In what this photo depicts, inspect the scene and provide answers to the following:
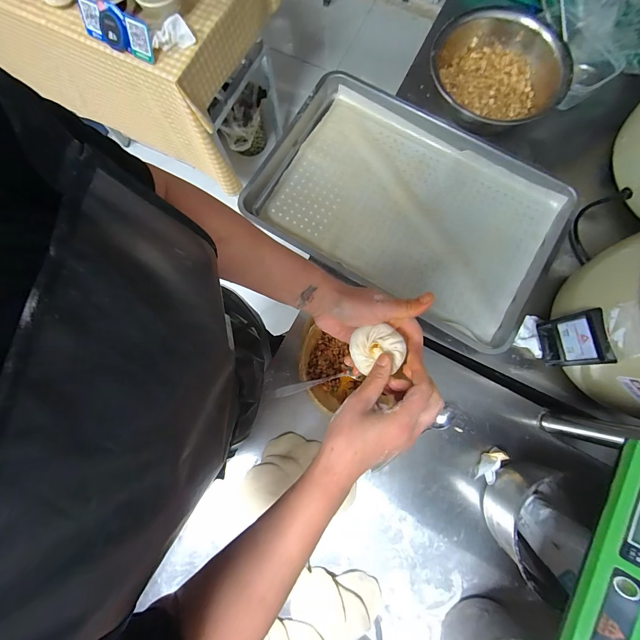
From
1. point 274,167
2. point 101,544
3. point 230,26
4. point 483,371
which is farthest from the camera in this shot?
point 230,26

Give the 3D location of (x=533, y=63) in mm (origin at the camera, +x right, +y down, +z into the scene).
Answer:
(453, -544, 673)

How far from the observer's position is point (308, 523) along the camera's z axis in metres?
0.29

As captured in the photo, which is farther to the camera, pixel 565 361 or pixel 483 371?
pixel 483 371

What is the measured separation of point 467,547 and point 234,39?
1.39 m

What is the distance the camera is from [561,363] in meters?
0.54

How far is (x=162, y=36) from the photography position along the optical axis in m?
0.85

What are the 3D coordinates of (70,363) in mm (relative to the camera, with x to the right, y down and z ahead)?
(-136, 24, 173)

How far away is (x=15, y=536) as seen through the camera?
142mm

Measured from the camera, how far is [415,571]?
21.62 inches

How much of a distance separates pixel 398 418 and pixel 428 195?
0.55 m

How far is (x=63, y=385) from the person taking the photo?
16.8 cm

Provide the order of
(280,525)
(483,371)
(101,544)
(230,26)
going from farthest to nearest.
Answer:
(230,26) → (483,371) → (280,525) → (101,544)

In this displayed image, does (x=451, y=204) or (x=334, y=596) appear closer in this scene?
(x=334, y=596)

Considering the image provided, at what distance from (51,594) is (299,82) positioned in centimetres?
224.1

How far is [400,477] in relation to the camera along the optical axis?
0.58 m

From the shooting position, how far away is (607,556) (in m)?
0.30

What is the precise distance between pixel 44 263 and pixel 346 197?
1.972 ft

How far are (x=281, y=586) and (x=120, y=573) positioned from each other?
0.15 metres

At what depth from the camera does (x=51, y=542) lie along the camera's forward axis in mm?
155

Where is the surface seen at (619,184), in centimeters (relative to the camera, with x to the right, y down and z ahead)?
(59.6, -27.0, 63.3)

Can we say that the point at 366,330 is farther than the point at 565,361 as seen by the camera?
No

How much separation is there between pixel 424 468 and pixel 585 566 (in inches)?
11.01
